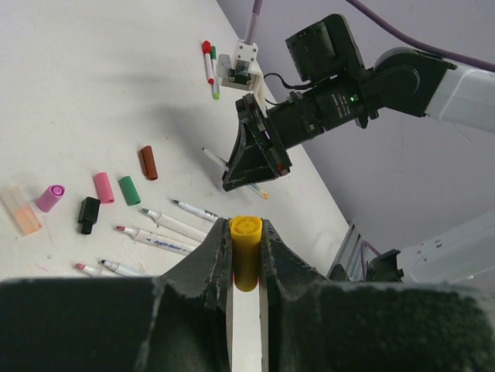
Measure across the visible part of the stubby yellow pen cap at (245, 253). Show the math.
True size ≈ 3.1 cm
Opposite edges: (245, 216), (245, 291)
Size in the image = 291 - 216 = 75 px
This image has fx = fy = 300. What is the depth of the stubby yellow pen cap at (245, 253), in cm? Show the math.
Distance from the camera = focal length × true size / size in the image = 300 × 3.1 / 75 = 12.4 cm
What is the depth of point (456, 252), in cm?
39.8
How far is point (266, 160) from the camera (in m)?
0.397
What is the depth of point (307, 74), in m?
0.350
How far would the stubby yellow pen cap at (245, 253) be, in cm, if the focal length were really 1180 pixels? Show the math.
Distance from the camera = focal length × true size / size in the image = 1180 × 3.1 / 75 = 48.8 cm
